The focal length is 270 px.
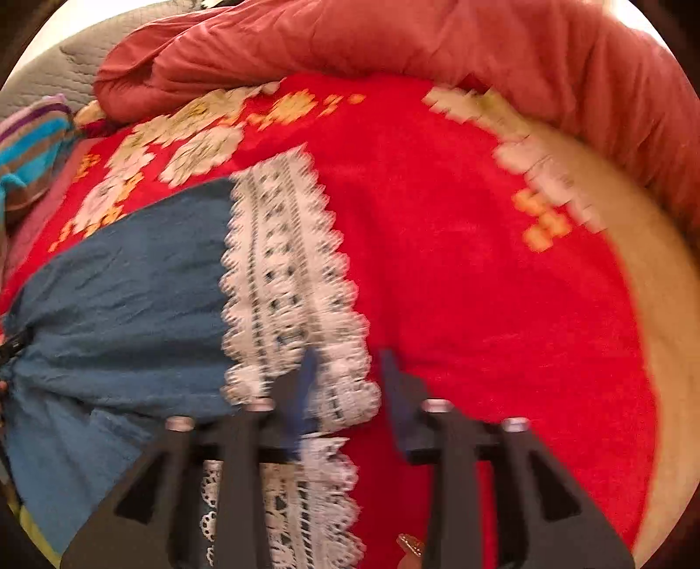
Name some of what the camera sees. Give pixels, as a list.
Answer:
- lace hem (284, 272)
- pants (109, 285)
- salmon quilt (350, 39)

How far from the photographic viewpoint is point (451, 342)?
11.5cm

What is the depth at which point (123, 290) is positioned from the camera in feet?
0.483

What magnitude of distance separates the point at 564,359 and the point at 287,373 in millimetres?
131

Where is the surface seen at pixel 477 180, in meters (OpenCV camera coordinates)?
(0.096, -0.080, 0.170)

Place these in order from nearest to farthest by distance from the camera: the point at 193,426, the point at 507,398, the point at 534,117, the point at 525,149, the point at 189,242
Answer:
the point at 193,426, the point at 507,398, the point at 189,242, the point at 525,149, the point at 534,117

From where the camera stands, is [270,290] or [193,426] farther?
[270,290]

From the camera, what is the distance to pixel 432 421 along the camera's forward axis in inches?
2.83

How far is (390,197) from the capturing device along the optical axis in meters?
0.169

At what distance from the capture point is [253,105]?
288 mm

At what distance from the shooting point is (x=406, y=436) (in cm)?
7.0

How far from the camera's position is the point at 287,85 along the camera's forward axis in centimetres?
30.3

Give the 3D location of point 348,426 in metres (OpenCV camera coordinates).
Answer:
(0.000, 0.058, 0.102)

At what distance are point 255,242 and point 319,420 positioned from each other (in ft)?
0.376

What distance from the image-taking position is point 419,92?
10.39 inches

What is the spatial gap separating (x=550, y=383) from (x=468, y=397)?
44 mm

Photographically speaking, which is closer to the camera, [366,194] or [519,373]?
[519,373]

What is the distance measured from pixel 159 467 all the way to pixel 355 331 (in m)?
0.099
